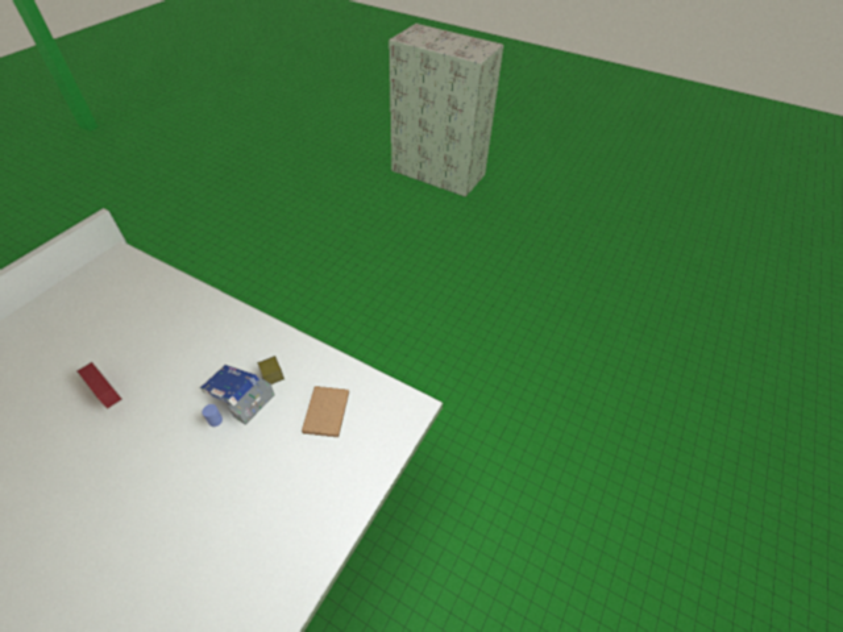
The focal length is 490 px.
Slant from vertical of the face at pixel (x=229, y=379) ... 66 degrees
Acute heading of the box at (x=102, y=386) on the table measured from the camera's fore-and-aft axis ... 50 degrees
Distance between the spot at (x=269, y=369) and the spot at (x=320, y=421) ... 17.3 centimeters
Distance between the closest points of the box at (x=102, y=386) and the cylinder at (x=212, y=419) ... 20.8 centimeters
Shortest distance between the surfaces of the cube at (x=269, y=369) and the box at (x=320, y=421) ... 7.7 centimeters
